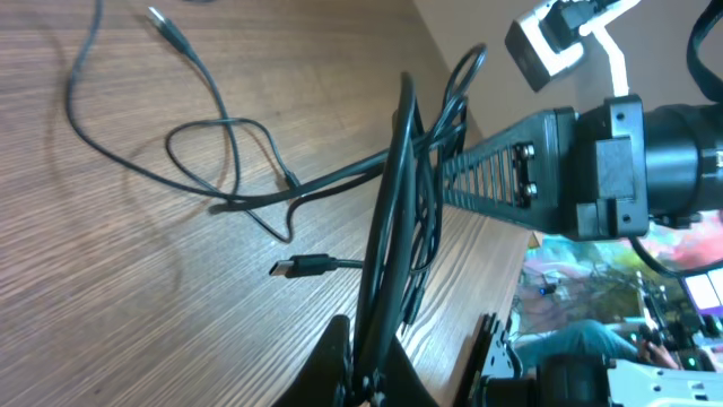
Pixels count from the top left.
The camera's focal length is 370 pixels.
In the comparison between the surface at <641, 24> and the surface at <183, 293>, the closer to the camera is the surface at <183, 293>.
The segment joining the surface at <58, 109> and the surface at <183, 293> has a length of 148mm.
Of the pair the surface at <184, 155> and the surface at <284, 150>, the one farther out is the surface at <284, 150>.
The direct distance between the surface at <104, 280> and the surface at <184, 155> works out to 112mm.
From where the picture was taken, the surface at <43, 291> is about 206mm away.
